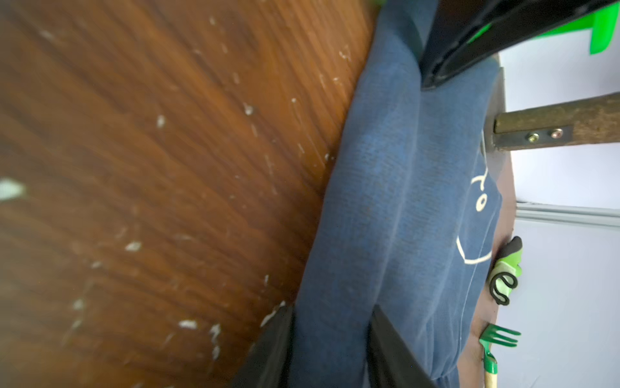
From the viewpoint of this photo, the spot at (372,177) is 8.9 centimeters away.
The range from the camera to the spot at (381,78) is 10.4 centimeters.
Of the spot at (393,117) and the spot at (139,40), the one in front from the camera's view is the spot at (139,40).
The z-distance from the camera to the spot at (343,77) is 11.4 centimeters.
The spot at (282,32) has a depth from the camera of 8.9 centimeters.
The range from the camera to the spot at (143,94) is 6.2 centimeters.
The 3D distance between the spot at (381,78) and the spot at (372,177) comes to 4.8 centimeters.
